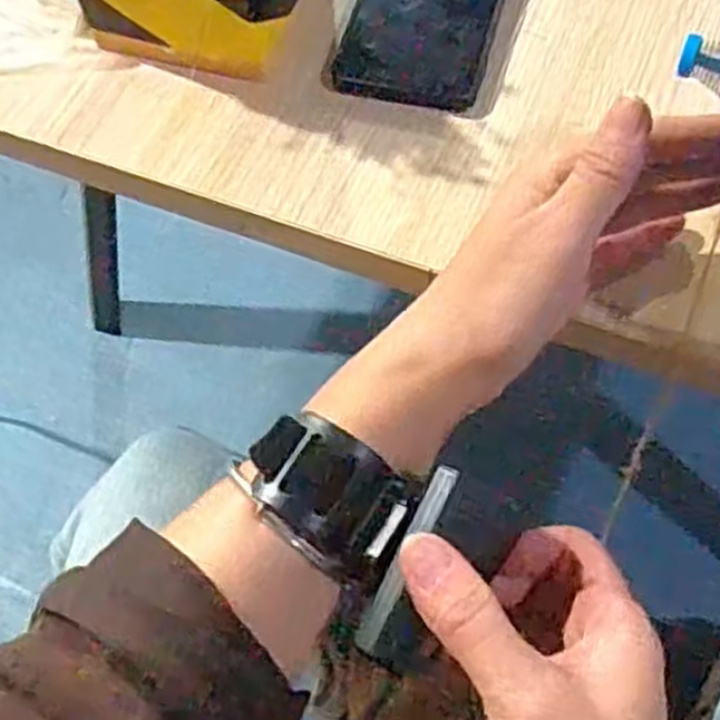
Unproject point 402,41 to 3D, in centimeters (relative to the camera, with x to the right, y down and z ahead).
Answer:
(2.3, -17.0, 46.8)

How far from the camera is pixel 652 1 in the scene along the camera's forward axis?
0.477 meters

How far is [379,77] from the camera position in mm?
463

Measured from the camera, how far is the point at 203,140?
17.84 inches

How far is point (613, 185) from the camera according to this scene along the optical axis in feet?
1.054

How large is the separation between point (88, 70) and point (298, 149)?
0.444 ft

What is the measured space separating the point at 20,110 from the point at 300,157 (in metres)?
0.159

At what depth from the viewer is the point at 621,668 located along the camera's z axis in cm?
28.7

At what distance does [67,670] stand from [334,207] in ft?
0.774

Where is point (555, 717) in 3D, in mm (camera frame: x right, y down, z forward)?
(58, 105, 267)

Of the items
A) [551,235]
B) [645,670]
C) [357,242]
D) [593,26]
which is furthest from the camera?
[593,26]

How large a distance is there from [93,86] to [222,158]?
0.094 meters

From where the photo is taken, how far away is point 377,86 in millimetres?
462

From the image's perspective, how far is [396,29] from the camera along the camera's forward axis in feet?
1.544

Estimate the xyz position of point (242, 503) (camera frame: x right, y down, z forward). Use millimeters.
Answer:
(-41, 50, 317)

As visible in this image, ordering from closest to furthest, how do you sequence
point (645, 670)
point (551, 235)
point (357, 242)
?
1. point (645, 670)
2. point (551, 235)
3. point (357, 242)

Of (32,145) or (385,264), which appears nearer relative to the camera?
(385,264)

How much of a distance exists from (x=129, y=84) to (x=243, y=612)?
0.988 feet

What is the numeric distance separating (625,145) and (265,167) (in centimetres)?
18.9

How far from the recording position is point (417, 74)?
46.3cm

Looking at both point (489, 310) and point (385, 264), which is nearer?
point (489, 310)

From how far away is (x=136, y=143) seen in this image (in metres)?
0.456

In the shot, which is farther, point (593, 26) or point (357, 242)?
point (593, 26)
